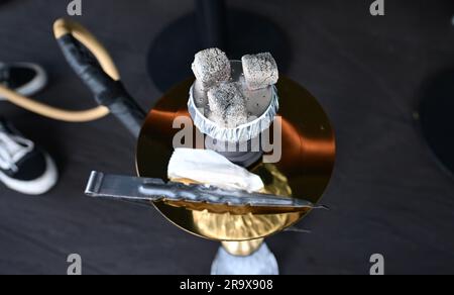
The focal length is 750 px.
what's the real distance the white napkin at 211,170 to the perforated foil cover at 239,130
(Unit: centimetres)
~5.9 centimetres.
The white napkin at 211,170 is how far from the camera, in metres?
~0.691 metres.
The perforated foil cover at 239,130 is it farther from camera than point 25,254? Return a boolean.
False
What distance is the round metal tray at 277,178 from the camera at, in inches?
~29.2 inches.
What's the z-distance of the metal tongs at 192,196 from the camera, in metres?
~0.695 metres.
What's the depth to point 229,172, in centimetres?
~69.1 centimetres.
